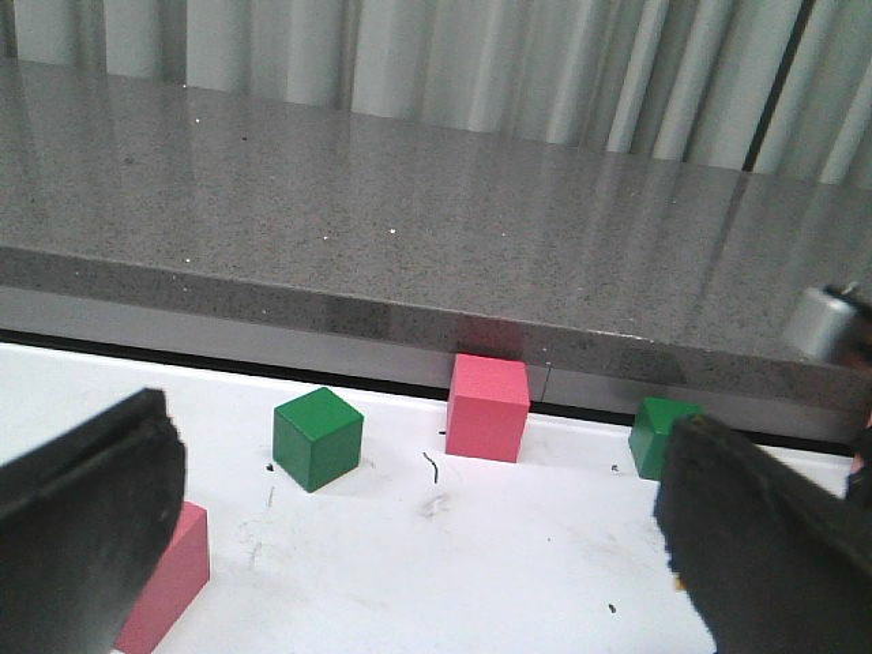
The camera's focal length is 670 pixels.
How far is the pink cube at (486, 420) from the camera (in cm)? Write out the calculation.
Real size ≈ 8.0 cm
Edge pixels: (482, 456), (494, 359)
Apparent size = √((494 - 482)² + (456 - 359)²) = 98 px
Depth = focal length × real size / apparent size = 670 × 8.0 / 98 = 54.7 cm
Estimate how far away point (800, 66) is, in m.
1.060
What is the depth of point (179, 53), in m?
1.143
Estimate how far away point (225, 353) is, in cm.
60.4
